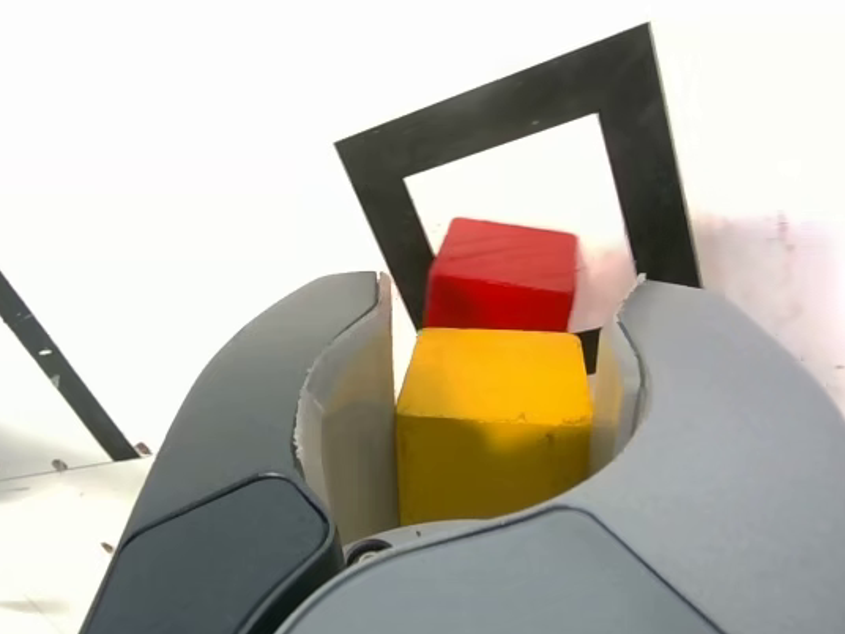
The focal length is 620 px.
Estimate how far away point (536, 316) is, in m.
0.169
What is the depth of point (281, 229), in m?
0.222
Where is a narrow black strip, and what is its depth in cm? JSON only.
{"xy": [2, 303], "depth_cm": 27.9}
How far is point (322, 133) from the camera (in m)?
0.199
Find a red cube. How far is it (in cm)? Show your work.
Position in the image: (500, 273)
Endpoints: (429, 271), (577, 279)
Size in pixels = √((577 - 429)² + (279 - 271)²) = 148 px
Real size ≈ 4.1 cm
Depth = focal length · real size / size in pixels = 620 · 4.1 / 148 = 17.2 cm
